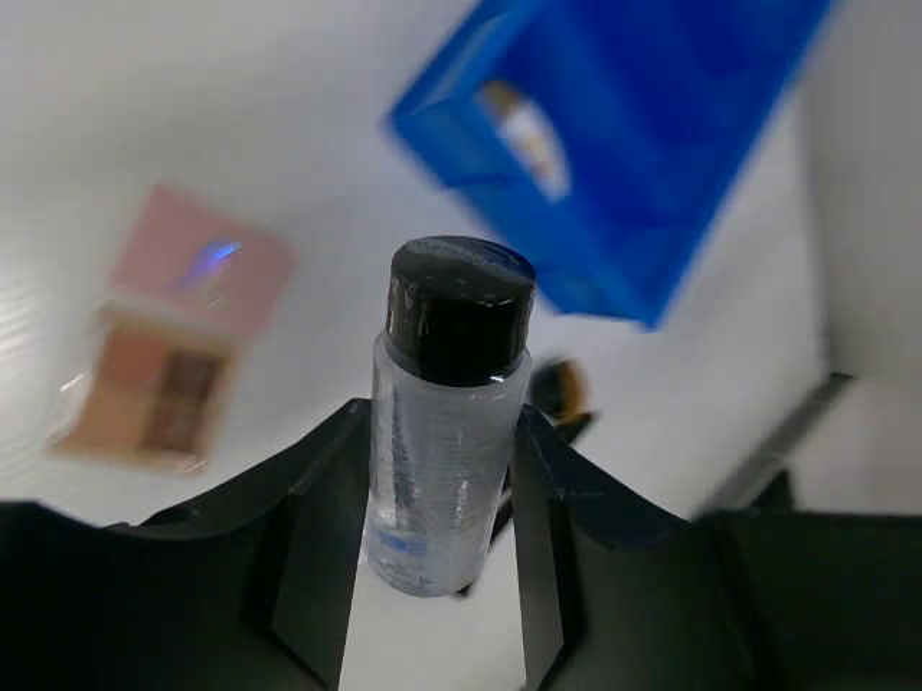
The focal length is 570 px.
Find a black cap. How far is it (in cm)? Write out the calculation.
Position in the image: (463, 291)
Edges: (389, 305), (527, 318)
Span in pixels = sqrt((527 - 389)^2 + (318 - 305)^2) = 139 px
True span ≈ 2.8 cm
Depth = focal length * true span / span in pixels = 570 * 2.8 / 139 = 11.5 cm
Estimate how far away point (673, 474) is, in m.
0.528
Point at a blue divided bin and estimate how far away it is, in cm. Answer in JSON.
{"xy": [654, 92], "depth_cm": 41.3}
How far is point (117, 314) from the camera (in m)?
0.257
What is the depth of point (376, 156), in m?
0.321
